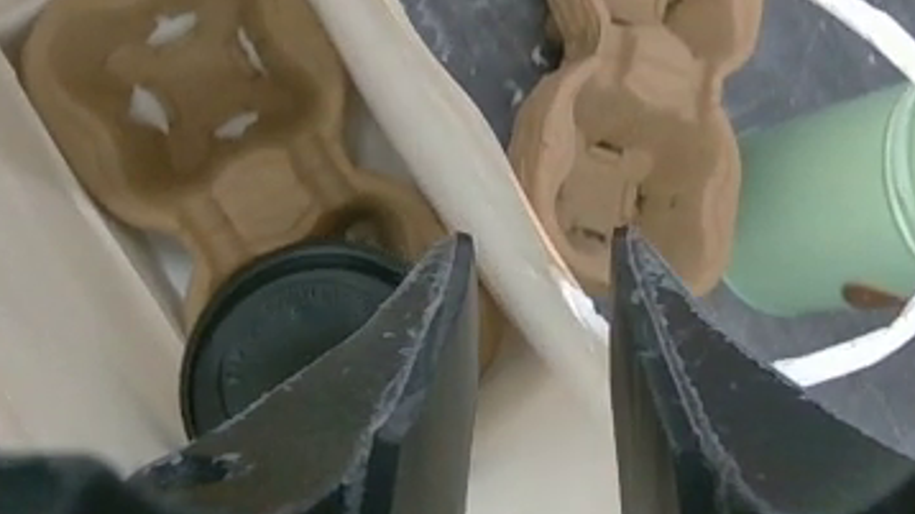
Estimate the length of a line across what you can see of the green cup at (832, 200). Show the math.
Actual size ≈ 9.5 cm
Opposite edges: (820, 111), (848, 306)
Apparent size = √((848 - 820)² + (306 - 111)²) = 197 px
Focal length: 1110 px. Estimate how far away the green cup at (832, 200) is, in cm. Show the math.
Depth = focal length × actual size / apparent size = 1110 × 9.5 / 197 = 53.5 cm
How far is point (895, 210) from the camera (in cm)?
47.7
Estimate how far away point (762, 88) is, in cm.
63.5
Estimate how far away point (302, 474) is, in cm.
7.4
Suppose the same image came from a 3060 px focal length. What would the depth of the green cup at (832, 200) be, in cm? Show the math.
Depth = focal length × actual size / apparent size = 3060 × 9.5 / 197 = 147.6 cm
